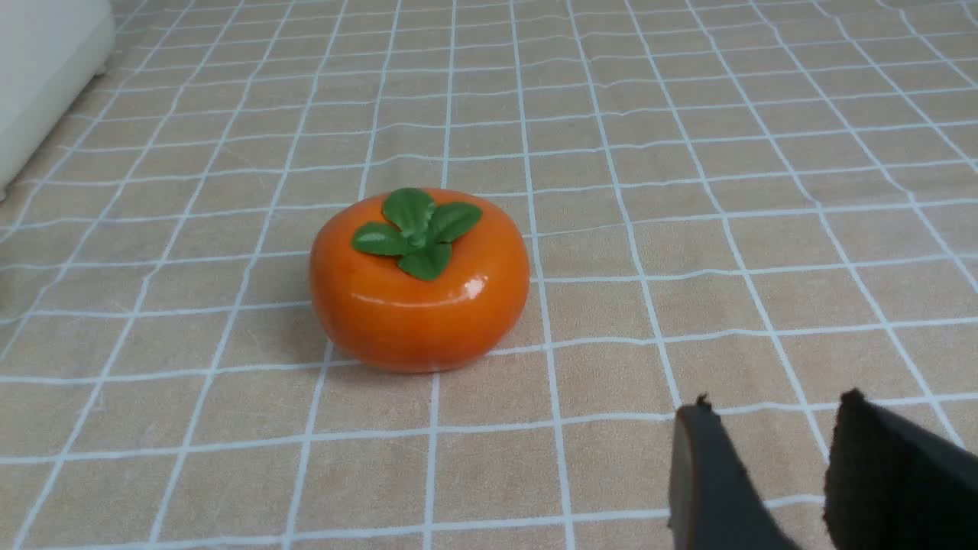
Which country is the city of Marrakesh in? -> Marrakesh is in Morocco.
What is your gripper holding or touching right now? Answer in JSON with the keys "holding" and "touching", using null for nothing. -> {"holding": null, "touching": null}
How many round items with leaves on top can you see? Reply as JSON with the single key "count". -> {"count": 1}
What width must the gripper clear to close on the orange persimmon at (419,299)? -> 8.6 centimeters
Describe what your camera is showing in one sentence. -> A shiny orange persimmon with green leaves on top sits on a beige surface with a white grid pattern, with two dark gripper fingers at the lower right and part of a white object at the upper left.
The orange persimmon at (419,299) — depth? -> 25.3 centimeters
